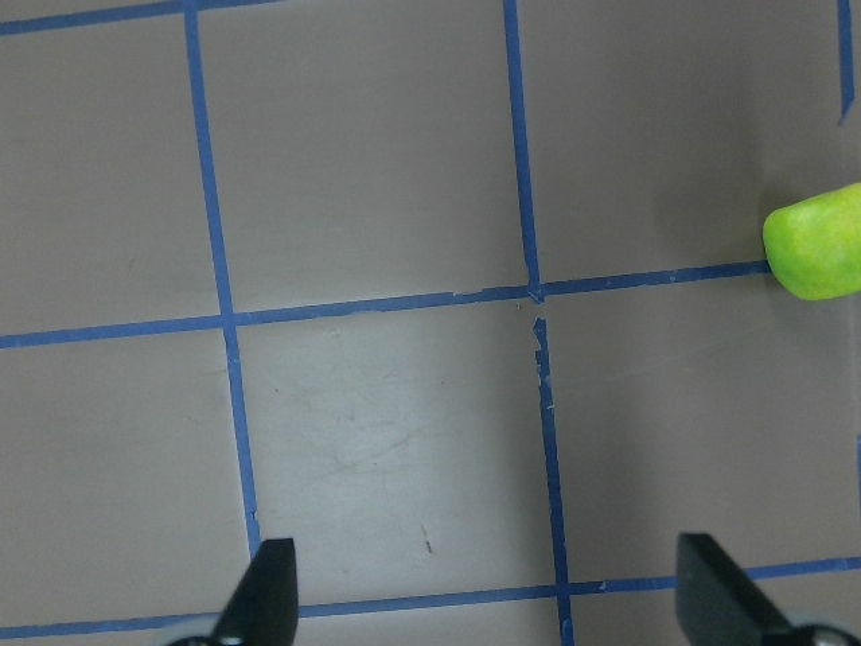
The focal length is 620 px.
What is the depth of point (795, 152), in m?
0.463
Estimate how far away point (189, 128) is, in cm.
47.3
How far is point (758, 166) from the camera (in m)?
0.464
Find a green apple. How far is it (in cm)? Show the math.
Pixel: (811, 236)
Edges: (811, 198), (811, 299)
Size in pixels = 299 - 198 = 101 px
Actual size ≈ 6.8 cm
Distance from the camera = focal length * actual size / size in pixels = 620 * 6.8 / 101 = 41.7 cm
